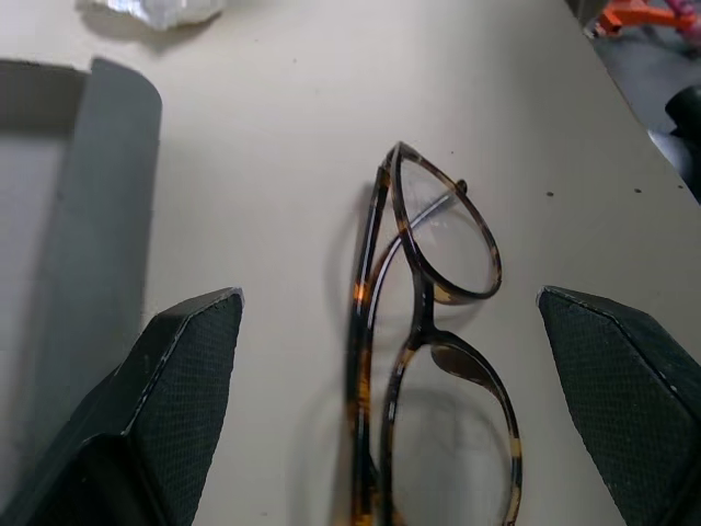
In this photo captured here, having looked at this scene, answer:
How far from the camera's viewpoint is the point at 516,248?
14.6 cm

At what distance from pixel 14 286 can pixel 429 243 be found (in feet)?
0.41

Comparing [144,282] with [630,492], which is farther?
[144,282]

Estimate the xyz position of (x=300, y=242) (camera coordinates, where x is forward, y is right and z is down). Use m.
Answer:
(0.139, -0.016, -0.008)

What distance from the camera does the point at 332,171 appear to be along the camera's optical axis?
15.6 cm

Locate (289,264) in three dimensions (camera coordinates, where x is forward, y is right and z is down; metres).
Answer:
(0.135, -0.019, -0.001)

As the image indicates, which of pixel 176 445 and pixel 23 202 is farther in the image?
pixel 23 202

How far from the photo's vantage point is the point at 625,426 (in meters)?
0.07

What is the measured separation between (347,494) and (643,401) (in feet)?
0.23

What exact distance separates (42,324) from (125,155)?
5.9 cm

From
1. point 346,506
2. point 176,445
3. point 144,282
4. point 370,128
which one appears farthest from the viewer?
point 370,128

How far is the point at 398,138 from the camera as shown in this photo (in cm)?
16.8

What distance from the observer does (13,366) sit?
0.11m

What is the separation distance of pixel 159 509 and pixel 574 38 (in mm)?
261

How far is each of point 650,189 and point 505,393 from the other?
111mm

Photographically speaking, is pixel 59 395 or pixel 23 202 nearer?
pixel 59 395

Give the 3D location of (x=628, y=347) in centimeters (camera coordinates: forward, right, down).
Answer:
(7.0, 4.5, 1.3)

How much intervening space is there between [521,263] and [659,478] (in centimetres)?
8.8

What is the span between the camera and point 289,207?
0.480ft

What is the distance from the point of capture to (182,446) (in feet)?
0.23

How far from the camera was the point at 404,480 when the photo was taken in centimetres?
10.7

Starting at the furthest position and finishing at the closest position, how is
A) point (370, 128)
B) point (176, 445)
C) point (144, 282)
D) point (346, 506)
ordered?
1. point (370, 128)
2. point (144, 282)
3. point (346, 506)
4. point (176, 445)

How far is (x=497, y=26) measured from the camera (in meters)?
0.22
